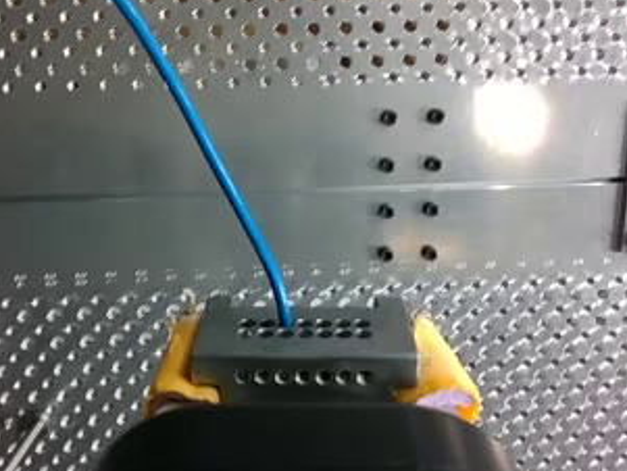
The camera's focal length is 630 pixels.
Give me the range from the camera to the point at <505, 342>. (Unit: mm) Approximately 451mm.
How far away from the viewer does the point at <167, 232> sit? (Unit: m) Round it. Estimated at 0.42m.
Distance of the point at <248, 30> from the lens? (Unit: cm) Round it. Roughly 39cm from the viewpoint.
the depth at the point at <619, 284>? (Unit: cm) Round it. 45cm.
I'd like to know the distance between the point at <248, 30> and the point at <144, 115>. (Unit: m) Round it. Close to 0.08m.
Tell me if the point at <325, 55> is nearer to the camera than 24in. yes
